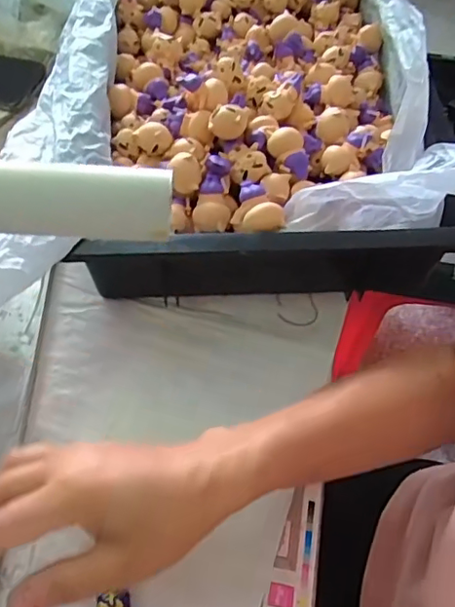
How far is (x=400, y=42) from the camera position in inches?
19.69

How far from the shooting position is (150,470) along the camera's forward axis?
0.960ft

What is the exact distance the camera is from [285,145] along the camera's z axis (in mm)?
453

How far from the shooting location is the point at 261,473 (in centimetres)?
31.2

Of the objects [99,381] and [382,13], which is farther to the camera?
[382,13]

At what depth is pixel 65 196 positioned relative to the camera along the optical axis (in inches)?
5.81

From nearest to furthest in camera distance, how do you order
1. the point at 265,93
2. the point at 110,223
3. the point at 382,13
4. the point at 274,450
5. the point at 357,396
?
the point at 110,223, the point at 274,450, the point at 357,396, the point at 265,93, the point at 382,13

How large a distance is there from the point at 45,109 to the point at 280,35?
252 mm

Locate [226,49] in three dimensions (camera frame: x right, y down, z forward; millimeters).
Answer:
(-1, -262, 571)

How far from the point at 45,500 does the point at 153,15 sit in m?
0.496

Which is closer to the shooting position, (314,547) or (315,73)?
(314,547)

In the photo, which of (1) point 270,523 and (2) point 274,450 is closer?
(2) point 274,450

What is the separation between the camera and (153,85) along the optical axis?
1.732ft

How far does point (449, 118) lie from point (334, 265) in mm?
574

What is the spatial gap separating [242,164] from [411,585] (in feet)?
1.117

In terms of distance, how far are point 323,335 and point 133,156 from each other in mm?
220

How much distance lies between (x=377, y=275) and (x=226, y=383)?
14.7 centimetres

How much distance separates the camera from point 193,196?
43.2 centimetres

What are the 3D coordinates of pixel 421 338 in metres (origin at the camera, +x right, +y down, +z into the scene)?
(0.431, 0.078, 1.266)

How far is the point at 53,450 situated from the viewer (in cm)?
31.2

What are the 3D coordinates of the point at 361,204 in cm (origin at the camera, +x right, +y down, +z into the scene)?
(9.9, -7.4, 41.7)

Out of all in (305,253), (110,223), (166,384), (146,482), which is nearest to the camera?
(110,223)

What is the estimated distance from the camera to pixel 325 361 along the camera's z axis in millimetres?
449
